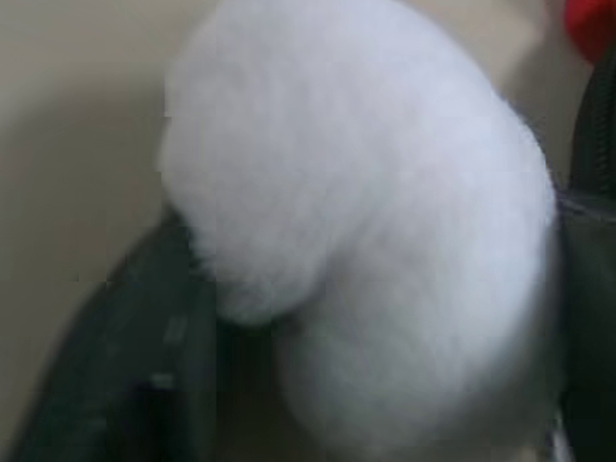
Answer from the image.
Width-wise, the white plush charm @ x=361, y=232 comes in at 0.045 meters.
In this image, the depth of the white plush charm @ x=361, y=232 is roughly 0.074 meters.
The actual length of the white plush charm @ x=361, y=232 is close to 0.067 meters.
